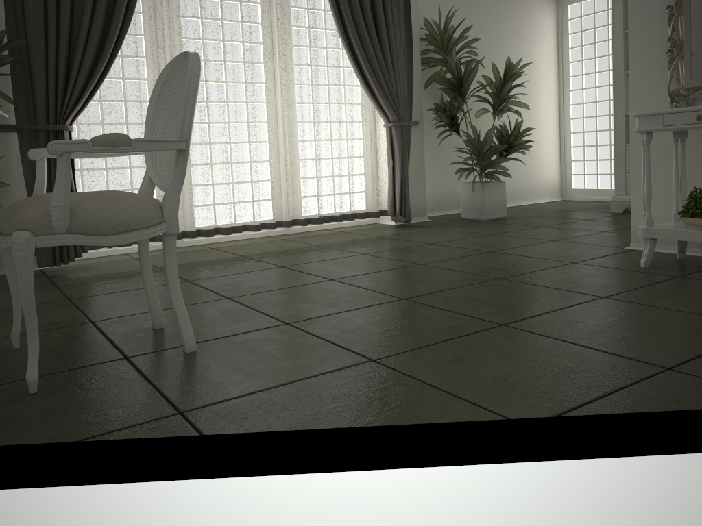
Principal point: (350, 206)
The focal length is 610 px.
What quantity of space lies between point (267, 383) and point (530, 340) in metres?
0.89

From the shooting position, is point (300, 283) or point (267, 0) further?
point (267, 0)

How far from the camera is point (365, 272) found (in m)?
3.40

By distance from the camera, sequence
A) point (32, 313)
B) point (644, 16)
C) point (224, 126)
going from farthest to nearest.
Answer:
1. point (224, 126)
2. point (644, 16)
3. point (32, 313)

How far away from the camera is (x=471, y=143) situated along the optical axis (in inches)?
226

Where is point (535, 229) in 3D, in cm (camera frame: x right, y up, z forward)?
(149, -19, 491)

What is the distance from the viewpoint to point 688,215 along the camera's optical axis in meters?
2.95

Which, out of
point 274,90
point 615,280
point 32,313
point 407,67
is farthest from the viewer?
point 407,67

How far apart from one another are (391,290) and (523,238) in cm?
188

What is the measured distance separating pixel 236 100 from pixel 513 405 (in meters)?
3.74

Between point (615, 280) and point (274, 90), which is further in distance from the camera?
point (274, 90)

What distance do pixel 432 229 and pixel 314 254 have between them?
1426mm

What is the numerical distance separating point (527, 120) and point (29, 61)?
17.4ft

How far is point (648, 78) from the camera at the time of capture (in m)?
3.57

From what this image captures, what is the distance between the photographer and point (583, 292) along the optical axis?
2.67 meters

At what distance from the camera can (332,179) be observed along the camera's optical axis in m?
5.31

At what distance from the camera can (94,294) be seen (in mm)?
3146

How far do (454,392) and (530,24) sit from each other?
6381mm

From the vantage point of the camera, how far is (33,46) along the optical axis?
12.5 ft

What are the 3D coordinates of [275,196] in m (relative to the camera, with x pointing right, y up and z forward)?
(-0.63, 0.07, 5.04)

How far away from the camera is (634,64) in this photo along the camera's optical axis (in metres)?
3.63

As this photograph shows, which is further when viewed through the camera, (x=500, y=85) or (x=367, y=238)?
(x=500, y=85)

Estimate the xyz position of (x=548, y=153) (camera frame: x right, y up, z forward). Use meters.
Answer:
(2.40, 0.64, 7.39)
